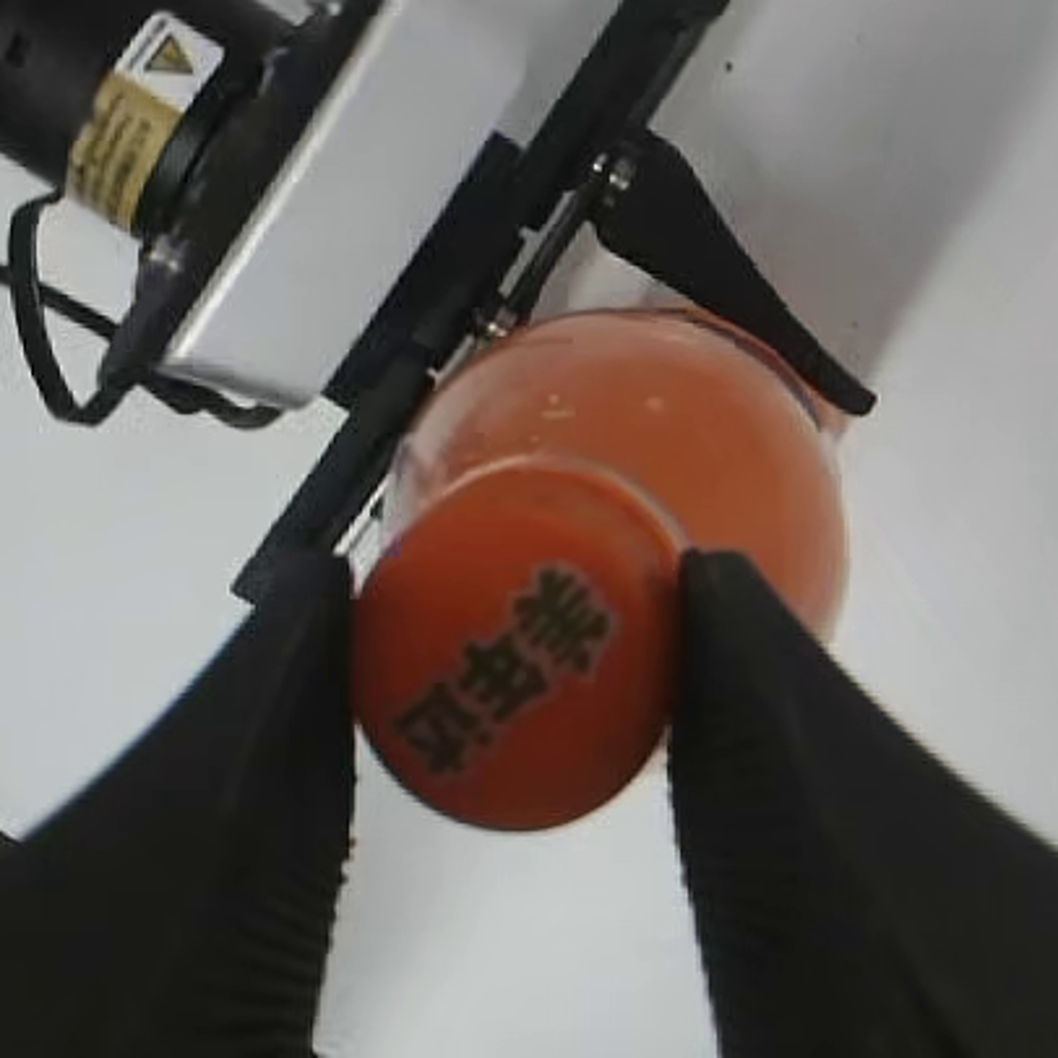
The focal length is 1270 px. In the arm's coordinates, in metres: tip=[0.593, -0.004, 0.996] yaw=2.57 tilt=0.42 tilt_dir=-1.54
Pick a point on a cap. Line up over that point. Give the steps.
Cap: pixel (514, 676)
Spot straight below the gripper: (519, 657)
Error right in the picture ≈ 0.001 m
Error up in the picture ≈ 0.001 m
Picture right, in the arm's axes = (cos(yaw), sin(yaw)) = (cos(2.57), sin(2.57)) = (-0.841, 0.541)
Picture up, in the arm's axes = (-sin(yaw), cos(yaw)) = (-0.541, -0.841)
Move = error right · picture right + error up · picture up = 0.001 · (-0.841, 0.541) + 0.001 · (-0.541, -0.841) = (-0.001, 0.000) m
New position = tip + move = (0.593, -0.004) + (-0.001, 0.000) = (0.592, -0.004) m
Length of the move = √((-0.001)² + 0.000²) = 0.001 m
Lined up before moving (within 0.02 m)? 0.001 < 0.02, so yes
